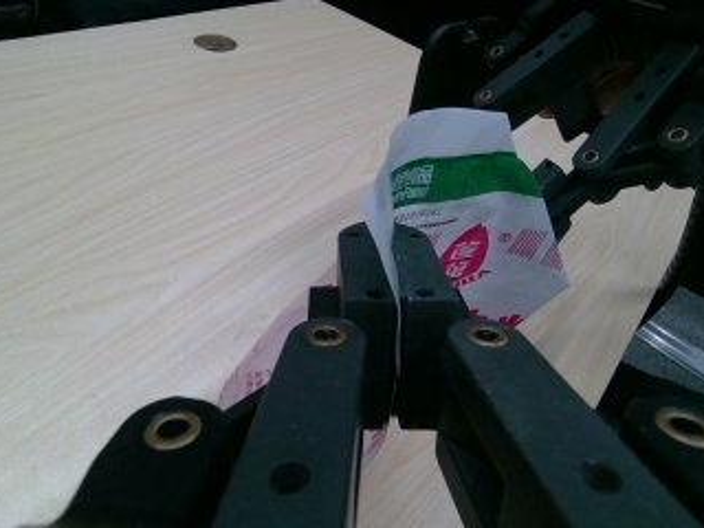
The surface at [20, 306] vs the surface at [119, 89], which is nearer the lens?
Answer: the surface at [20, 306]
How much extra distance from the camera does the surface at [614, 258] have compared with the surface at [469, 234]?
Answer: 272 millimeters
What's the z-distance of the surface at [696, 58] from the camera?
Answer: 164 millimeters
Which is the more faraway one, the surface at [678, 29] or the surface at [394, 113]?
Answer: the surface at [394, 113]
